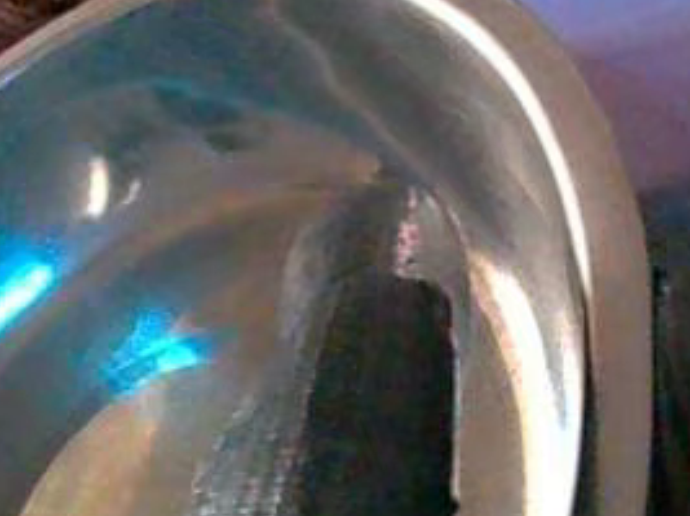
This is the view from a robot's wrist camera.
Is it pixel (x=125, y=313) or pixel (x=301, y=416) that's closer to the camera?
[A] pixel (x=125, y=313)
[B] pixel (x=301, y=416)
B
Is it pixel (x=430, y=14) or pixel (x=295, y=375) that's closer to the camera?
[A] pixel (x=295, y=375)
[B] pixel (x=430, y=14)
A
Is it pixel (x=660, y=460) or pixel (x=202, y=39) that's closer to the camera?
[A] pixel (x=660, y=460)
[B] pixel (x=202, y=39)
A
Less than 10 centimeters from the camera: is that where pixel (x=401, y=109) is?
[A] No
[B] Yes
A
